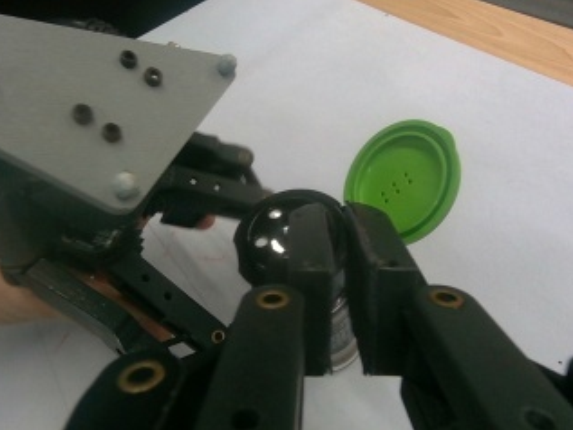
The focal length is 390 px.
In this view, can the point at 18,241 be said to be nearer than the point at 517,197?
Yes

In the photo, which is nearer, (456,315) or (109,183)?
(456,315)

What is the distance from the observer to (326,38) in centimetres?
37.1

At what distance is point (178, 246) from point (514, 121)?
0.815ft

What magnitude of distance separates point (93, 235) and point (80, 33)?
6.0 centimetres

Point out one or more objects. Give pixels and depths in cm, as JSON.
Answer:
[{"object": "green lid", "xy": [405, 179], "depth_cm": 11.8}]

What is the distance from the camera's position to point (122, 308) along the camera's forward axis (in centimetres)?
12.6

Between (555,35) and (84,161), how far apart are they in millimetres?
413

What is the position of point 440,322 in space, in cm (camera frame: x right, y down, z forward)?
(2.4, 1.7, 6.1)

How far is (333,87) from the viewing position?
1.080 feet

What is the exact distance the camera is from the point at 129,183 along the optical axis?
0.087 m

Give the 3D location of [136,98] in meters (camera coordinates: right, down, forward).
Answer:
(-0.037, -0.029, 0.097)

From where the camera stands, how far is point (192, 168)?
16.9 cm

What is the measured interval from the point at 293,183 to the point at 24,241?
7.19 inches

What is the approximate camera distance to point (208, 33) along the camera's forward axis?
0.412 m

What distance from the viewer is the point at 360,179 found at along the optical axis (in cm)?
12.1

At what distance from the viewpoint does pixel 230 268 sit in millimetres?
247

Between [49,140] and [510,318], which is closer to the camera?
[49,140]
